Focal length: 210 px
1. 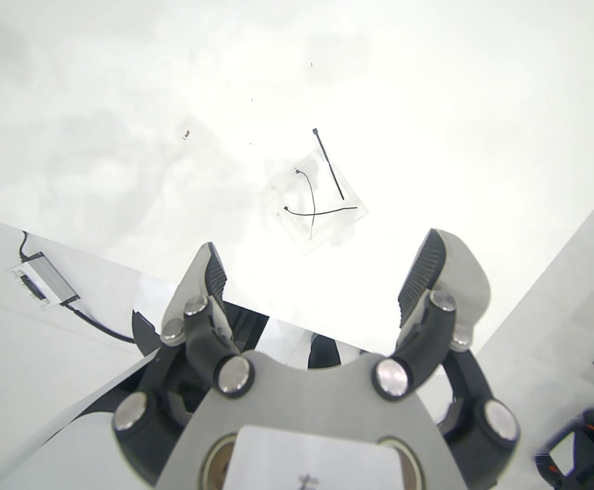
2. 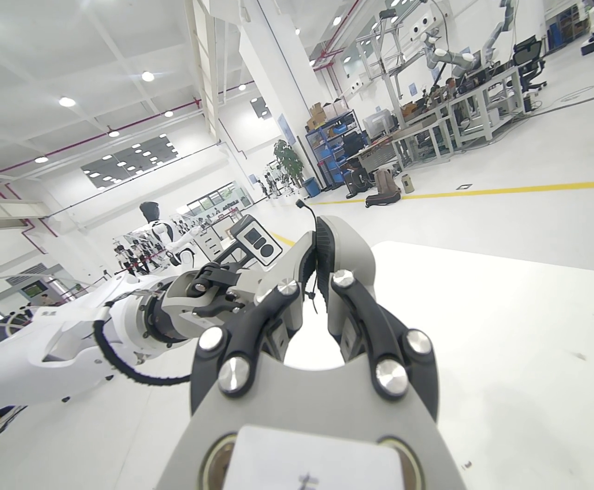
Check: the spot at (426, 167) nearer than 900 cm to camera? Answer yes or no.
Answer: yes
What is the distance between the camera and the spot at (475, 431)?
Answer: about 26.1 cm
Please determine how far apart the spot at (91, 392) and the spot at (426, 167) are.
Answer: about 546.0 cm
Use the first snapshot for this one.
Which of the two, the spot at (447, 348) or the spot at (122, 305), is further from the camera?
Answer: the spot at (122, 305)
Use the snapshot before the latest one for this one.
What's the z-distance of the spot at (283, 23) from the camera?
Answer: about 22.1 cm
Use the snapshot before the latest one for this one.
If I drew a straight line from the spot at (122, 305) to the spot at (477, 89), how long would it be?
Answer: about 162.6 cm
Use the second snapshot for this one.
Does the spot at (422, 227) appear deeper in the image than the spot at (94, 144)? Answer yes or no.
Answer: no
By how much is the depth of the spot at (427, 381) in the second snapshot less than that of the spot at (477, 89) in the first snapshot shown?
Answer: 17.3 cm
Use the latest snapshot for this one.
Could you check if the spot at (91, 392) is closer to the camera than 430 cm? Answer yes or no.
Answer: yes
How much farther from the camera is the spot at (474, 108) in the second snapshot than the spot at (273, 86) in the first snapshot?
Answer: 325.5 cm
